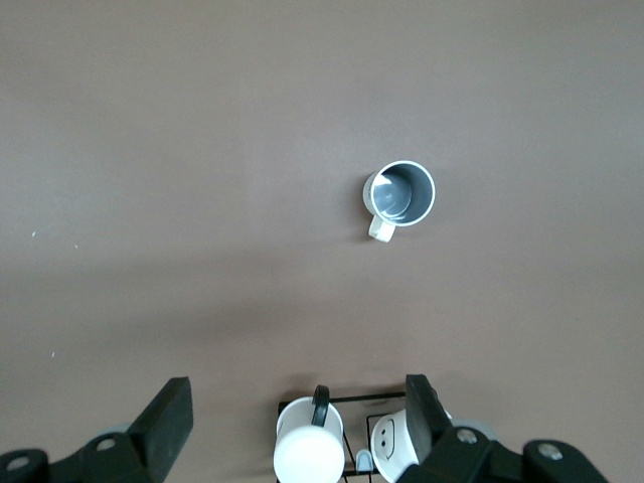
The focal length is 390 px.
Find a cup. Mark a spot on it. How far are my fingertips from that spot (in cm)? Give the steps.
Where the fingertips would meet: at (298, 384), depth ≈ 16.4 cm
Cup: at (398, 191), depth ≈ 58.8 cm
Ahead = object depth - fingertip depth = 58.8 - 16.4 = 42.4 cm
Right of the fingertips ≈ 12.3 cm
Down from the fingertips ≈ -13.7 cm
Total distance = sqrt(ahead^2 + right^2 + down^2) = sqrt(42.4^2 + 12.3^2 + (-13.7)^2) = 46.2 cm
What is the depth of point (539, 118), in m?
0.589
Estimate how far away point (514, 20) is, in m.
0.570
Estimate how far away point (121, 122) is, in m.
0.560
